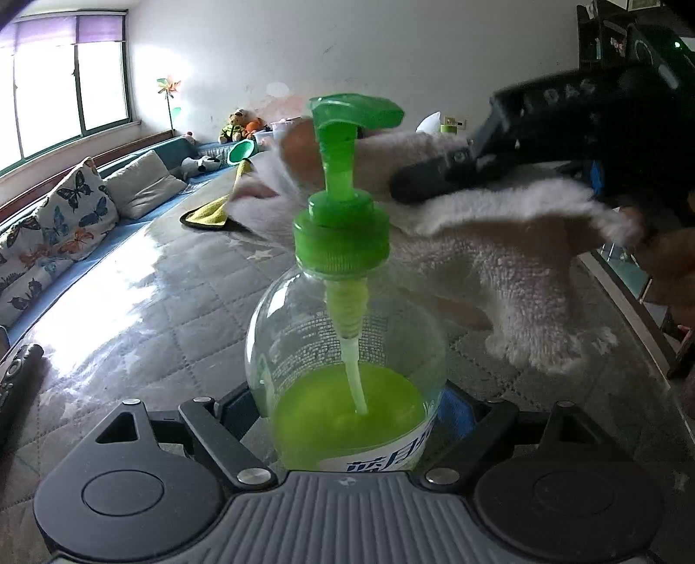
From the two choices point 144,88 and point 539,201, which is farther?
point 144,88

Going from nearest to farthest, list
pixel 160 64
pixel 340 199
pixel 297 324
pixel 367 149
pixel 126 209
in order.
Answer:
pixel 340 199
pixel 297 324
pixel 367 149
pixel 126 209
pixel 160 64

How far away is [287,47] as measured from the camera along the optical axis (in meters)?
1.919

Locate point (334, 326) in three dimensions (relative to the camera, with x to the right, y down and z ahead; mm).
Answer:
(-5, 6, 96)

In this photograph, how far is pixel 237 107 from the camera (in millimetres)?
2264

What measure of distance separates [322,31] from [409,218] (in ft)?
8.835

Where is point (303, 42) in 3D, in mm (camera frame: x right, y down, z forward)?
(-363, -2072, 1887)

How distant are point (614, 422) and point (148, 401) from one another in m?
0.325

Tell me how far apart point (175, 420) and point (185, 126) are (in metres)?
3.204

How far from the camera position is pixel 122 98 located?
210.3cm

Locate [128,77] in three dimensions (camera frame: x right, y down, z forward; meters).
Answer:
(-2.202, -2.282, 2.016)

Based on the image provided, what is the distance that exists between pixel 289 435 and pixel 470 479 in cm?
6.6

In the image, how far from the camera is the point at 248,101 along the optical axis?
7.307 ft

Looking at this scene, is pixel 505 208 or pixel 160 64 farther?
pixel 160 64

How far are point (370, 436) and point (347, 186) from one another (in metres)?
0.077

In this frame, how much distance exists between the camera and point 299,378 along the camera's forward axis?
0.328 ft

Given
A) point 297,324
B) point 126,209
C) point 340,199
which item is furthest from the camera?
point 126,209

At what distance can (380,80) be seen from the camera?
203.0 centimetres

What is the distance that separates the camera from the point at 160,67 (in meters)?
1.976

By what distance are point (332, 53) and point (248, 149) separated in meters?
1.021

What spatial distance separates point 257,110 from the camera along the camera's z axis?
227.9 centimetres

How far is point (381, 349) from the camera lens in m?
0.099

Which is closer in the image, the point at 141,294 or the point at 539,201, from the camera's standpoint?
the point at 539,201
